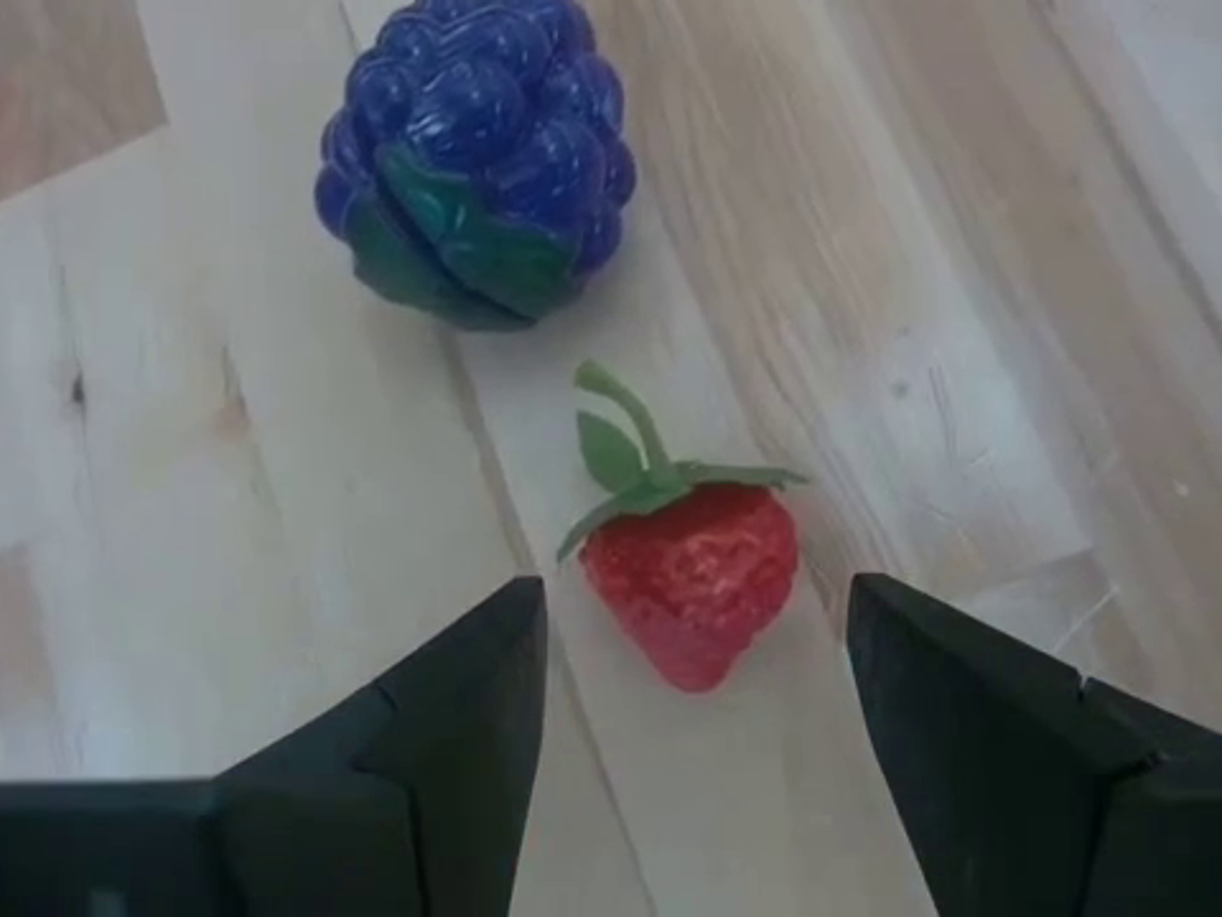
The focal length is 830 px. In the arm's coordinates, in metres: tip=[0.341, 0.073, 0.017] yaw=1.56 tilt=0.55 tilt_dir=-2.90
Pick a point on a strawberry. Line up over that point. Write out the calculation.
Strawberry: pixel (688, 579)
Where the gripper would land: (703, 603)
Gap right in the image ≈ -0.002 m
Gap up in the image ≈ 0.003 m
Image right, in the arm's axes = (cos(yaw), sin(yaw)) = (cos(1.56), sin(1.56)) = (0.011, 1.000)
Image up, in the arm's axes = (-sin(yaw), cos(yaw)) = (-1.000, 0.011)
Move = gap right × image right + gap up × image up = -0.002 × (0.011, 1.000) + 0.003 × (-1.000, 0.011) = (-0.003, -0.002) m
Target = tip + move = (0.341, 0.073) + (-0.003, -0.002) = (0.338, 0.071) m
Distance to move = √((-0.003)² + (-0.002)²) = 0.004 m
Lined up before the move (within 0.02 m)? 0.004 < 0.02, so yes
